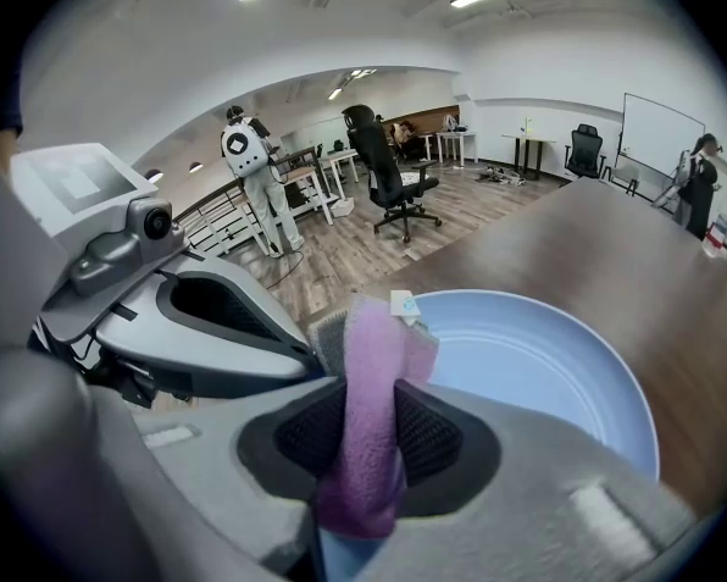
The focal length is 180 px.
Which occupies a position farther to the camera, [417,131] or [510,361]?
[417,131]

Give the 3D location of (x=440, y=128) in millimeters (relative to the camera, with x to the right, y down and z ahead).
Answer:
(2008, -4235, 3618)

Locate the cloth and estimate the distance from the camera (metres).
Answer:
(372,372), 0.091 metres

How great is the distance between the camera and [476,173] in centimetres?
287.9

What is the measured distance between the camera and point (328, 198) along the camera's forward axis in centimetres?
308.5

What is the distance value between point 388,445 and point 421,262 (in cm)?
19.8

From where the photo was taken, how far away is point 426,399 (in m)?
0.076

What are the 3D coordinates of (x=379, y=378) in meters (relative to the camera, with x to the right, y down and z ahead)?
(0.008, 0.045, 0.090)

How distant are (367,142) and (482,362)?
5.234 feet

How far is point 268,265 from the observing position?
203.4 centimetres

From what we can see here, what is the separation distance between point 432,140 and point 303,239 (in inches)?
188.52

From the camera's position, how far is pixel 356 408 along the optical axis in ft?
0.283

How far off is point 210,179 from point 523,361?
745.4cm

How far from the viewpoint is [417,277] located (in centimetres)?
21.2

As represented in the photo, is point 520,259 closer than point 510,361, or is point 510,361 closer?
point 510,361

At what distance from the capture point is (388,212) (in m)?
2.135

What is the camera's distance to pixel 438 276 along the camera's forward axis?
8.03 inches

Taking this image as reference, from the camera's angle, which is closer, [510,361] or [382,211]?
[510,361]

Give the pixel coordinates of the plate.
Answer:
(533, 360)
